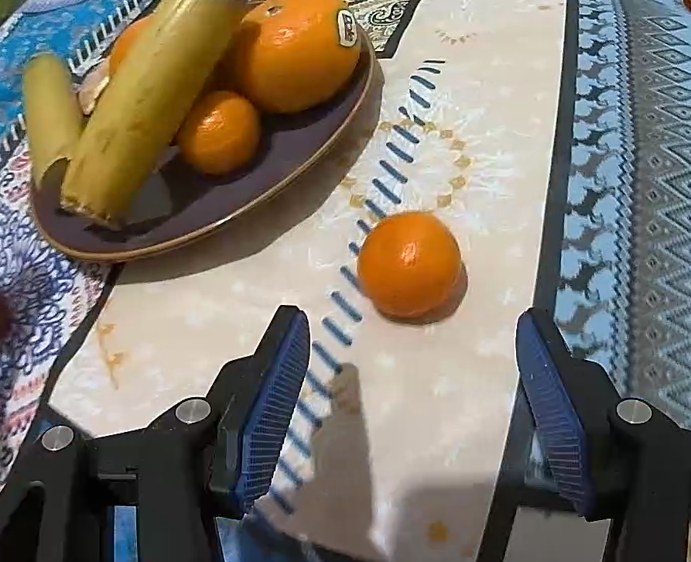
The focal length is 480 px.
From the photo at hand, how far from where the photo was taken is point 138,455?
7.6 centimetres

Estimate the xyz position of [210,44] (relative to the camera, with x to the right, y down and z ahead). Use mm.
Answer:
(-54, -88, 162)

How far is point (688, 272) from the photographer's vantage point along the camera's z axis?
0.138 meters

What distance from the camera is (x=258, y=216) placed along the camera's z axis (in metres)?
0.190

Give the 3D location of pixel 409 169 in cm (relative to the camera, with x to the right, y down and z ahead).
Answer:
(2.6, -4.5, 18.8)

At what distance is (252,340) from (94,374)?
69mm

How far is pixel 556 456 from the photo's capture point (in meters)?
0.082

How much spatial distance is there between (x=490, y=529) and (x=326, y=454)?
5.5 cm

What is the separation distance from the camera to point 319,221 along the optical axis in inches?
7.28

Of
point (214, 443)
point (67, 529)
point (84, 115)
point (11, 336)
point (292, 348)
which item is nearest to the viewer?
point (67, 529)

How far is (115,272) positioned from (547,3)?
0.265m

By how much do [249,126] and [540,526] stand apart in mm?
178

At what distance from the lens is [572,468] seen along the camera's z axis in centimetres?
7.3

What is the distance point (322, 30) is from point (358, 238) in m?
0.087

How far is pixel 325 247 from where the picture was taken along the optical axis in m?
0.180

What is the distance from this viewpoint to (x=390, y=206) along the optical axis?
7.18 inches

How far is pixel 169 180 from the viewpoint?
20.9cm

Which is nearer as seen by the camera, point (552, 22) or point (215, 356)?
point (215, 356)

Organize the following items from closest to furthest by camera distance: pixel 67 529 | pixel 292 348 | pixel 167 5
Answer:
pixel 67 529
pixel 292 348
pixel 167 5

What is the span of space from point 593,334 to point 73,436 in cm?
14.4

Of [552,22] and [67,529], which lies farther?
[552,22]

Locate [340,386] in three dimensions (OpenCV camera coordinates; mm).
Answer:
(-2, 34, 154)

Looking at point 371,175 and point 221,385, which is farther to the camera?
point 371,175
